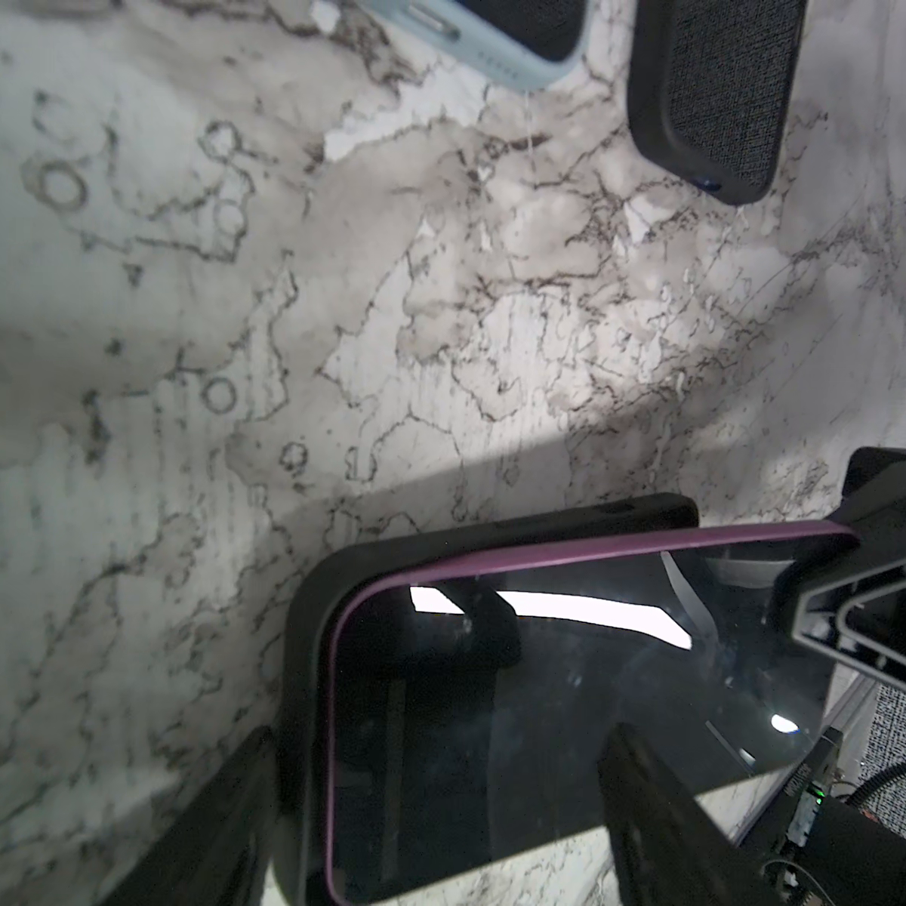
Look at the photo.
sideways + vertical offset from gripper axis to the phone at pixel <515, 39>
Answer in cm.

1.6 cm to the right / 11.1 cm up.

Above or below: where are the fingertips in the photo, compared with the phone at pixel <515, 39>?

Below.

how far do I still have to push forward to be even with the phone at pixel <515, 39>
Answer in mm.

52 mm.

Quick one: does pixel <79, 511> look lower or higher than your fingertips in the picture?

Higher.

